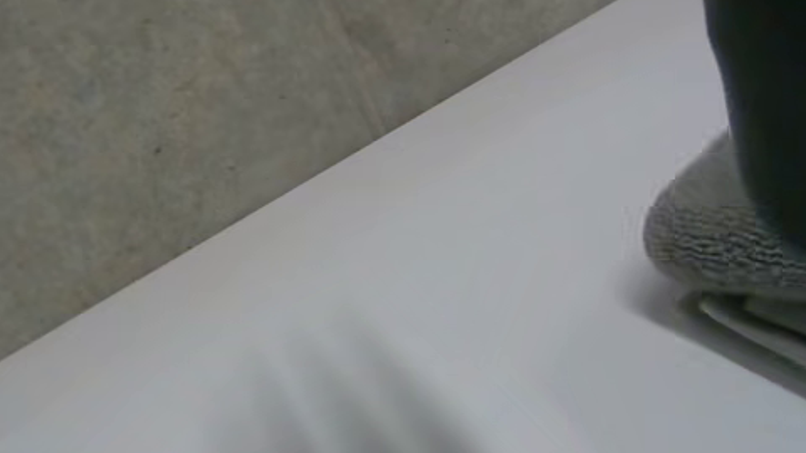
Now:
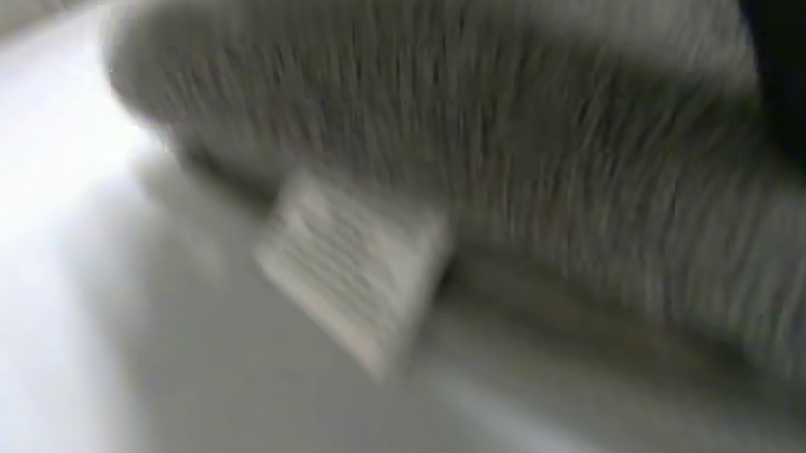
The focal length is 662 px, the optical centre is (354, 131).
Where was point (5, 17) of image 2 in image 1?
[341, 138]
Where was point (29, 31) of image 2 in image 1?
[360, 149]
